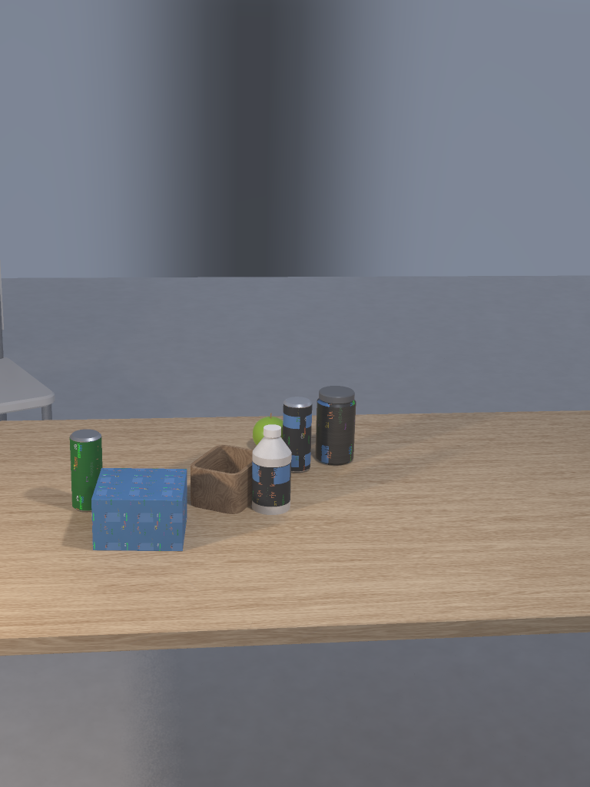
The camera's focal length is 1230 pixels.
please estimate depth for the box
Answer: 1.93 meters
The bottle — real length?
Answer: 0.15 meters
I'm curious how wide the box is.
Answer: 0.15 meters
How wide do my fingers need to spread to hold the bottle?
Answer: 0.07 meters
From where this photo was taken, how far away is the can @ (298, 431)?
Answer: 2.25 meters
